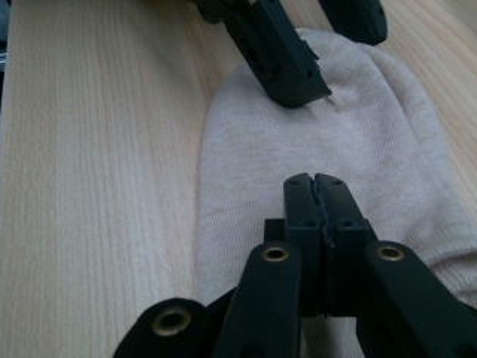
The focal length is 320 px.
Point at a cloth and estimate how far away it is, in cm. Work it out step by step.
Position in the image: (364, 137)
Endpoints: (200, 166), (449, 169)
Span in pixels = sqrt((449 - 200)**2 + (169 - 166)**2) = 249 px
Actual span ~ 9.5 cm
Depth = focal length * actual span / span in pixels = 320 * 9.5 / 249 = 12.2 cm
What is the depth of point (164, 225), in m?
0.114
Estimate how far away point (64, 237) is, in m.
0.111
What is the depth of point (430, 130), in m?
0.129
